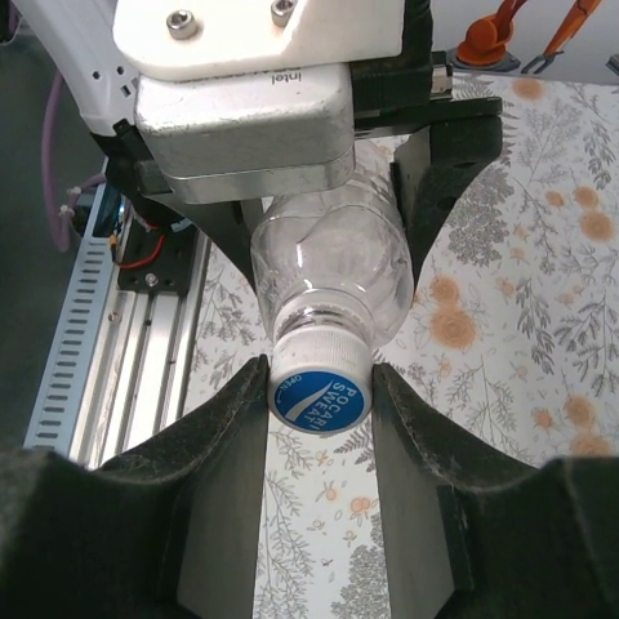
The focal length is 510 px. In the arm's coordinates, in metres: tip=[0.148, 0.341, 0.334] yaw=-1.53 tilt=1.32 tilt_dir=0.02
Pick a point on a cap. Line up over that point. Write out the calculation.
Cap: pixel (321, 395)
Going straight down, the gripper lands at: (321, 372)
Error right in the picture ≈ 0.000 m
Error up in the picture ≈ -0.010 m
Picture right, in the arm's axes = (cos(yaw), sin(yaw)) = (cos(-1.53), sin(-1.53)) = (0.041, -0.999)
Picture up, in the arm's axes = (-sin(yaw), cos(yaw)) = (0.999, 0.041)
Move = error right × picture right + error up × picture up = 0.000 × (0.041, -0.999) + (-0.010) × (0.999, 0.041) = (-0.010, 0.000) m
Target = tip + move = (0.148, 0.341) + (-0.010, 0.000) = (0.138, 0.341) m
Distance to move = √((-0.010)² + 0.000²) = 0.010 m
Lined up already (within 0.02 m)? 0.010 < 0.02, so yes
